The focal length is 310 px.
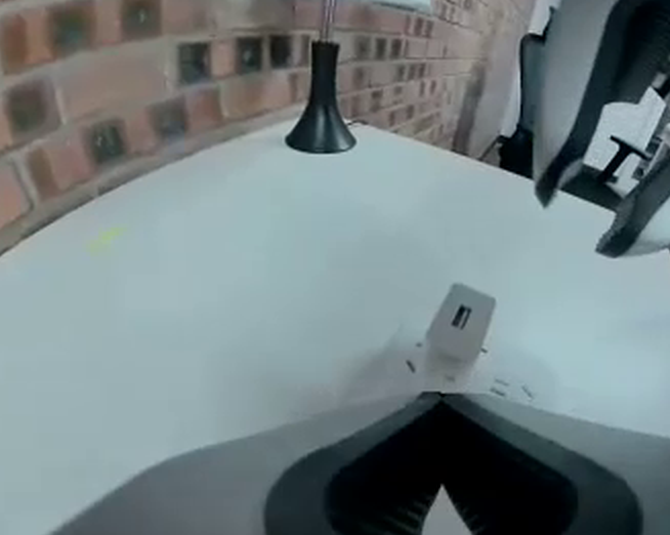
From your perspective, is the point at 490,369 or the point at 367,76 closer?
the point at 490,369

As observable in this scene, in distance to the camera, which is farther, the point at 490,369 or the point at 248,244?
the point at 248,244

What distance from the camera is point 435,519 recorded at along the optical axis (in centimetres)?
10.6

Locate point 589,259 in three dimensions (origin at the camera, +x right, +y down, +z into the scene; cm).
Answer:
(24.3, -0.5, 23.2)

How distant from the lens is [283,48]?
1.332 ft

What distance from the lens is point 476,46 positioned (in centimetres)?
101.0

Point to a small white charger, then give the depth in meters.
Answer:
[464,320], 0.112 meters

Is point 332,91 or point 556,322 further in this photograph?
point 332,91

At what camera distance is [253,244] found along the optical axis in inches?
9.97

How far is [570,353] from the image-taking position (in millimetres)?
162

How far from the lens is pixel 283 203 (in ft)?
0.979

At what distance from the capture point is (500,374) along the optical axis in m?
0.151

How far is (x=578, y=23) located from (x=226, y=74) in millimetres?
410

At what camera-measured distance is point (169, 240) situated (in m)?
0.257

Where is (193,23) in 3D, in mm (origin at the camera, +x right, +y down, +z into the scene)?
(-177, -262, 295)

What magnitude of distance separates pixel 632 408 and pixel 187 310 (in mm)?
289

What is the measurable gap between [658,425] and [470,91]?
149.1 cm

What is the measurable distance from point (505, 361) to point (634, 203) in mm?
129

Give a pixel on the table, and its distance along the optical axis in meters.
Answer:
(578,216), 0.294 meters
